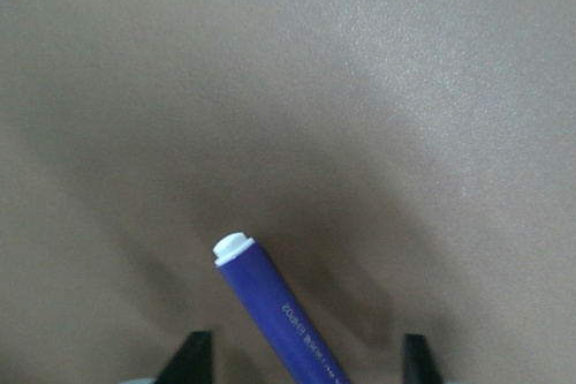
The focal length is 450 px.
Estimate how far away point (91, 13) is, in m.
0.144
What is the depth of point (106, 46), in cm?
14.6
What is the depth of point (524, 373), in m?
0.157
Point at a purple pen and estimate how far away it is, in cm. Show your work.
Position in the image: (245, 266)
Edges: (283, 363), (320, 338)
Apparent size = sqrt((320 - 283)^2 + (363 - 338)^2) = 45 px
Physical size: about 1.5 cm
Depth = focal length * physical size / apparent size = 450 * 1.5 / 45 = 15.0 cm
